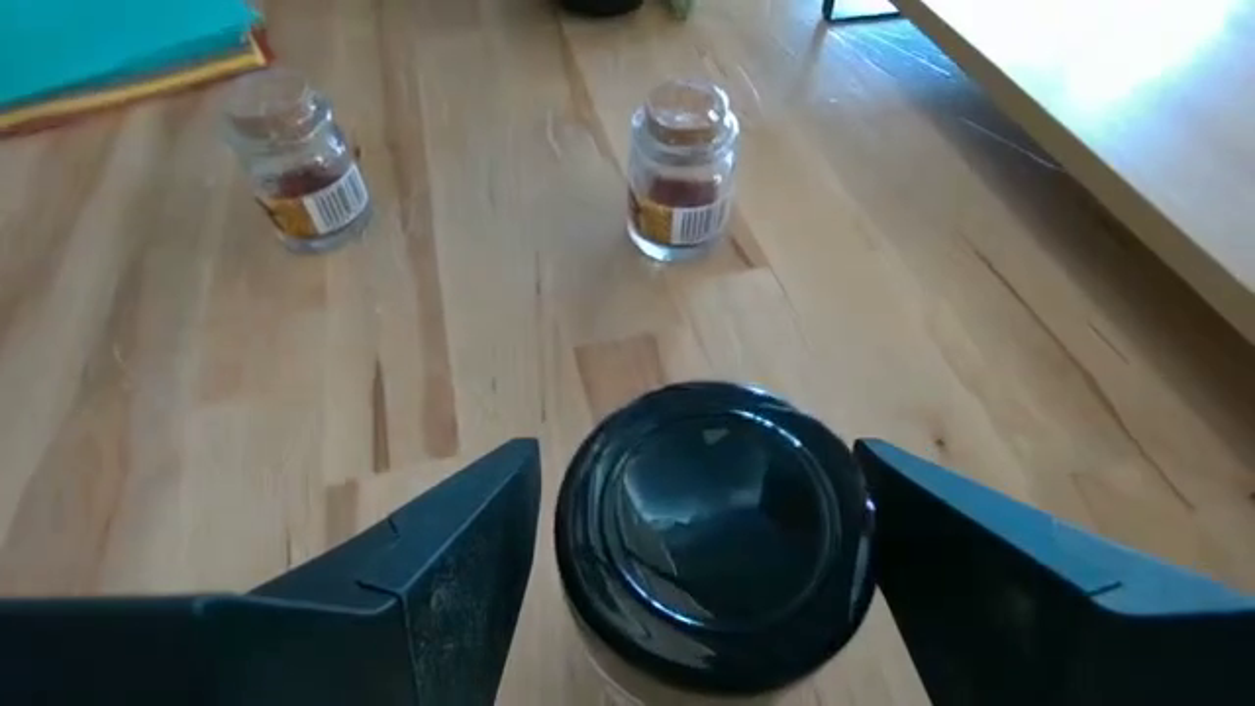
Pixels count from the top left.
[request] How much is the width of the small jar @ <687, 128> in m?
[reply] 0.039
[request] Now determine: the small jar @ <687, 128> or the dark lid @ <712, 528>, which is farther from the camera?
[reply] small jar
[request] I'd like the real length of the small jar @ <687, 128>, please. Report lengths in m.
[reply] 0.066
